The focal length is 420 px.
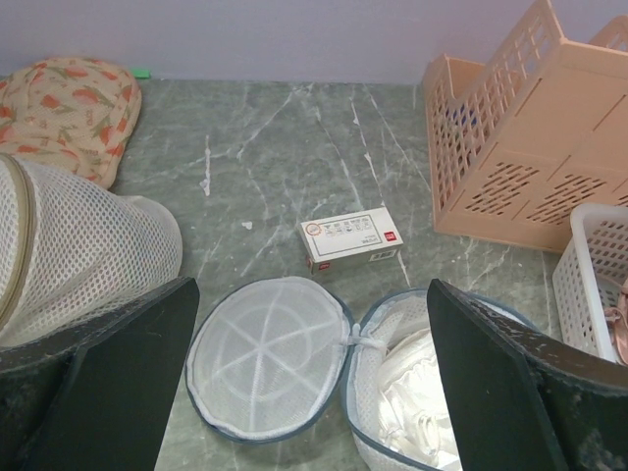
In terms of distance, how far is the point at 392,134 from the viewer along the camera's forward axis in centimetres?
63.9

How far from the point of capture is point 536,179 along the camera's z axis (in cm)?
45.2

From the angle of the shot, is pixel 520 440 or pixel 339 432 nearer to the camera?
pixel 520 440

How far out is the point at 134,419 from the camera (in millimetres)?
105

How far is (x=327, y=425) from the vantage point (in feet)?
1.32

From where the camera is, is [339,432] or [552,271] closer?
[339,432]

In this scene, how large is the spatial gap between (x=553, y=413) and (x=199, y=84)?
0.66 m

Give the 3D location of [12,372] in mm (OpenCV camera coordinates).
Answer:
(-48, 22, 69)

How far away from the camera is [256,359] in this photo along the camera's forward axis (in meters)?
0.38

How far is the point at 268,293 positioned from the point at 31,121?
14.24 inches

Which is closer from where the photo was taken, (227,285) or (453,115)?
(227,285)

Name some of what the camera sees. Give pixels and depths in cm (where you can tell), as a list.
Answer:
- cream mesh bag (51, 250)
- organiser (601, 146): 40.5 cm
- basket (591, 265)
- worktop (287, 157): 58.3 cm

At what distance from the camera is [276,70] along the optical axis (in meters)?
0.66

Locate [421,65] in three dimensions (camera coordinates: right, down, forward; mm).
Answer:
(178, -281, 693)

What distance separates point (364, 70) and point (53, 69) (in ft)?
1.45

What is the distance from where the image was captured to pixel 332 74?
67.9 centimetres

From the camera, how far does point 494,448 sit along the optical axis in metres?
0.09

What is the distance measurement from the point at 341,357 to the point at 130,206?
0.778ft
